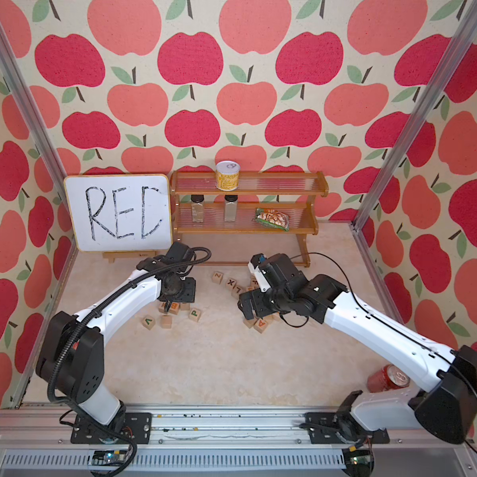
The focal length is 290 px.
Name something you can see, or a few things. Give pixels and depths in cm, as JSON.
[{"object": "yellow tin can", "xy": [227, 173], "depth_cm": 88.1}, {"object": "snack packet", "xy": [280, 219], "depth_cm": 95.3}]
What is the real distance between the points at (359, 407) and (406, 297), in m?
0.516
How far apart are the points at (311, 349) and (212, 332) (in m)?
0.308
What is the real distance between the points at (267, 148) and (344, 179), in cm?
34.1
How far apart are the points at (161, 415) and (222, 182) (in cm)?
68.9
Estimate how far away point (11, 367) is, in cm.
84.0
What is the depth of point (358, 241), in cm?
119.3
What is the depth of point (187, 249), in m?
0.714
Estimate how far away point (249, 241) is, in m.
1.165
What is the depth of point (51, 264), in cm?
105.6
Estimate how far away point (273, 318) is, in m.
0.933
